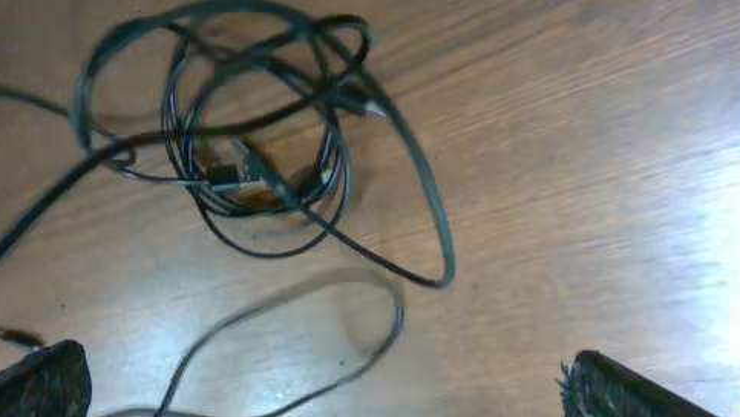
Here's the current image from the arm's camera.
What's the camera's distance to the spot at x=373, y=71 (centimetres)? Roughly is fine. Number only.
24
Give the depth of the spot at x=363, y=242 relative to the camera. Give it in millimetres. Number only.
283
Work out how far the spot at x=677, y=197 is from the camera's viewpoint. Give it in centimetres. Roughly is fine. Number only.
24
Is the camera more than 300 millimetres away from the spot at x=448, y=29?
no
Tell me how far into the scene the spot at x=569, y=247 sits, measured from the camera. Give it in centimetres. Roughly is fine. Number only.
26
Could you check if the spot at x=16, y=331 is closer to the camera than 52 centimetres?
yes
